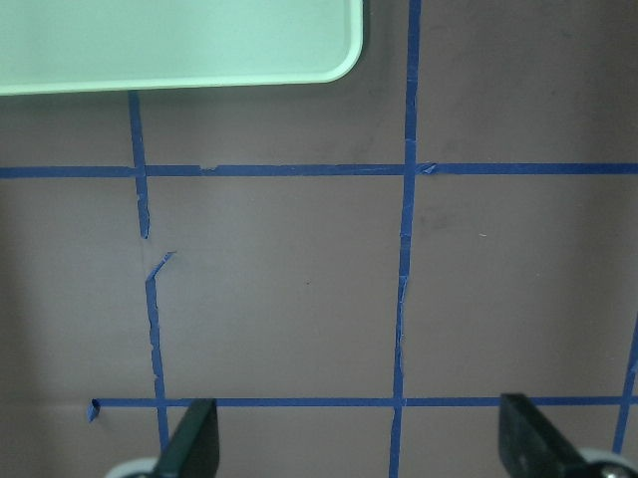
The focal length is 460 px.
Please report the distance between the lens and the surface at 176,283. No need to be exact.

approximately 44 centimetres

Depth order question: does the surface at 271,407 come after the surface at 460,96 going away from the camera?

yep

The surface at 180,253 is how far from the camera? No need to be exact.

approximately 44 centimetres

